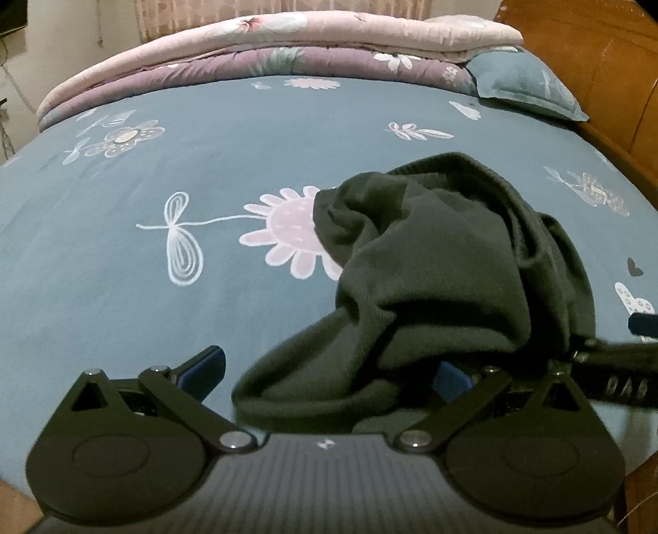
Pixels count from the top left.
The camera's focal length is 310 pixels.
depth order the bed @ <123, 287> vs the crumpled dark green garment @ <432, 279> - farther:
bed
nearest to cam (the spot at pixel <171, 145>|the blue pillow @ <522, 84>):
spot at pixel <171, 145>
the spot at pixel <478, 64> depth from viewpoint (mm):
711
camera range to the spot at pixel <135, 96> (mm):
732
